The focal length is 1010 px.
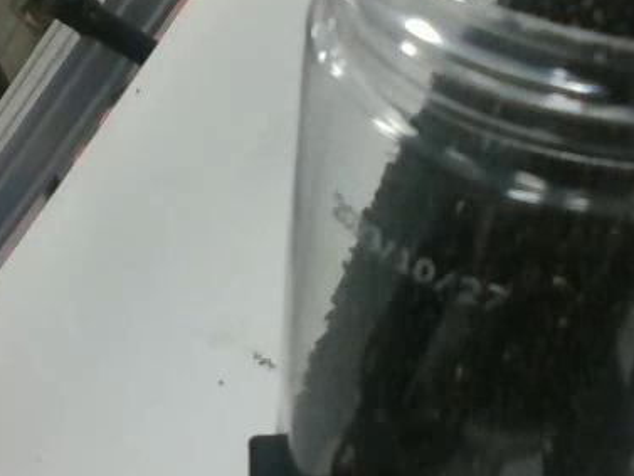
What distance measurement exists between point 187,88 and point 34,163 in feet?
1.08

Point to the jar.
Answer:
(525,234)

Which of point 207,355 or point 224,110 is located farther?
point 224,110

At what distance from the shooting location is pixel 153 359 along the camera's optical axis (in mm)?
585

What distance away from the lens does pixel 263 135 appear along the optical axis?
0.59 m

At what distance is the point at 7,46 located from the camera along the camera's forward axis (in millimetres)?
2227

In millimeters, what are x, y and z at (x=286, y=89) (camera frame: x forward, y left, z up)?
(590, 18, 85)

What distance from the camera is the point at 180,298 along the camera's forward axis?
23.16 inches

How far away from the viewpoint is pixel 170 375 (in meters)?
0.57

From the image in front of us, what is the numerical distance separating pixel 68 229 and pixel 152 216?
0.09 m

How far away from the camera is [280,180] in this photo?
0.56 meters

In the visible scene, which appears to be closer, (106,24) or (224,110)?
(224,110)

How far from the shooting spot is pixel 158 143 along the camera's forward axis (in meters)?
0.66

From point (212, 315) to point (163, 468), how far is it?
0.09 meters

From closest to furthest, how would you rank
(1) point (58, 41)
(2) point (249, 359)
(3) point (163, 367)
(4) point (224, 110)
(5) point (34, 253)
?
1. (2) point (249, 359)
2. (3) point (163, 367)
3. (4) point (224, 110)
4. (5) point (34, 253)
5. (1) point (58, 41)

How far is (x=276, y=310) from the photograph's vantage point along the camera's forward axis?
53.0 cm

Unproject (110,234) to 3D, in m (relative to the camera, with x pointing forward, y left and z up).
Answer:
(0.662, 0.136, 0.002)
